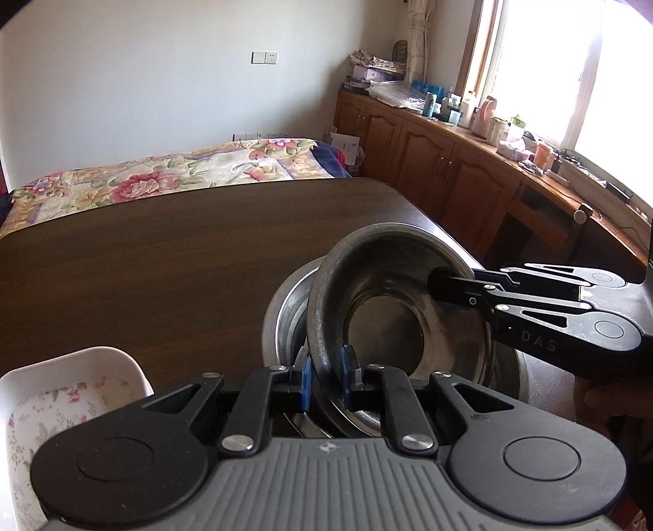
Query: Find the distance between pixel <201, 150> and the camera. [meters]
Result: approx. 1.16 meters
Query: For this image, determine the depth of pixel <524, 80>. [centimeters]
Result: approx. 118 centimeters
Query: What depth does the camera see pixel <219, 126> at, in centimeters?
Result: approx. 173 centimeters
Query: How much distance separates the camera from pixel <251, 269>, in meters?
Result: approx. 0.29 meters
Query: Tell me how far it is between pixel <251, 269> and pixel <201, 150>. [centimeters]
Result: approx. 116 centimeters
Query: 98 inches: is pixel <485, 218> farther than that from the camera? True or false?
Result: false
